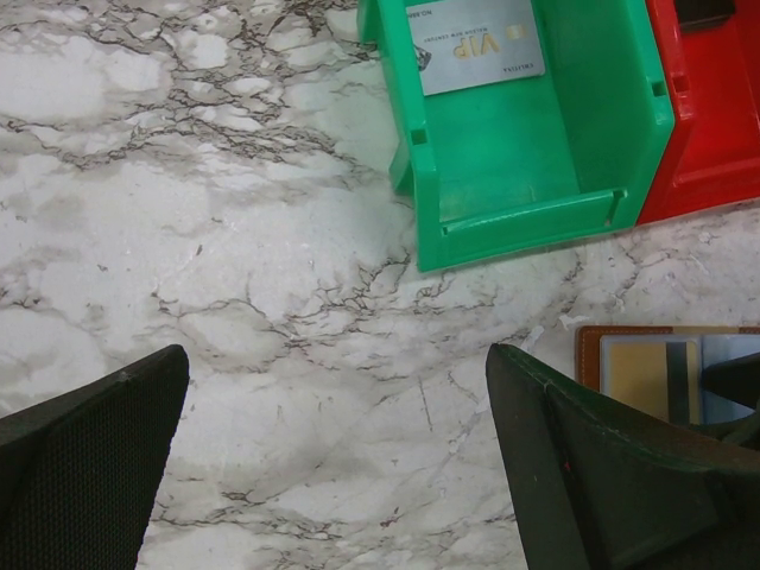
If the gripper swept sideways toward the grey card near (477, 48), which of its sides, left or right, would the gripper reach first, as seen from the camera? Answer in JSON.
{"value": "left"}

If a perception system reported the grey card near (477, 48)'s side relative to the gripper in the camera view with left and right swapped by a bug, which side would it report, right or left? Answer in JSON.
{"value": "left"}

